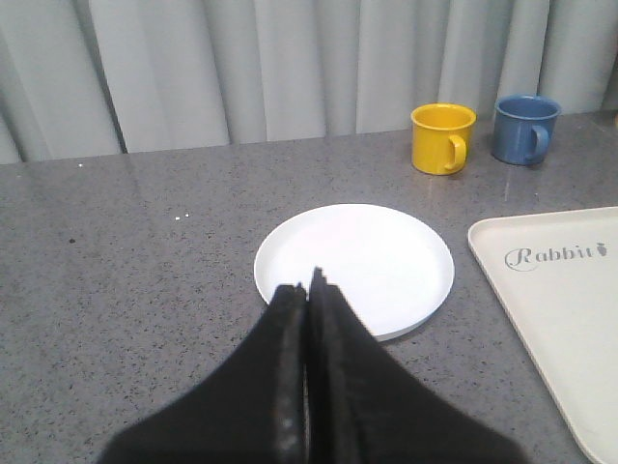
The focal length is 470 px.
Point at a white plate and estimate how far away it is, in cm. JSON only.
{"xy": [387, 260], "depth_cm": 47.4}
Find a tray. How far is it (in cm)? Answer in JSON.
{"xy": [550, 265], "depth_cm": 44.4}
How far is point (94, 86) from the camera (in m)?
0.648
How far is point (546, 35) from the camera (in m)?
0.679
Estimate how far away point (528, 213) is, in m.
0.518
